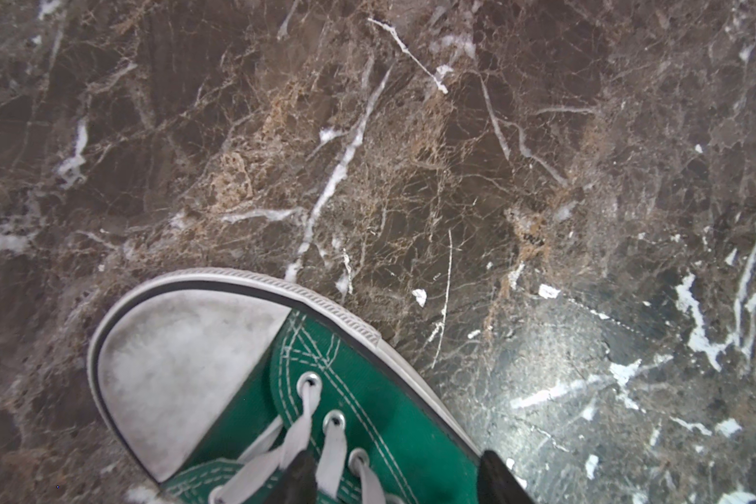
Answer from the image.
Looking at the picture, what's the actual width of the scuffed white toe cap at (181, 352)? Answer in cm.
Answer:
4.7 centimetres
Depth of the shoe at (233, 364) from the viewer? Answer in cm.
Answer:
11.7 centimetres
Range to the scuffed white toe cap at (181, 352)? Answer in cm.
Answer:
11.5 centimetres
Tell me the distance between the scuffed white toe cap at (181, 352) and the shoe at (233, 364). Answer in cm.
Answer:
1.8 centimetres
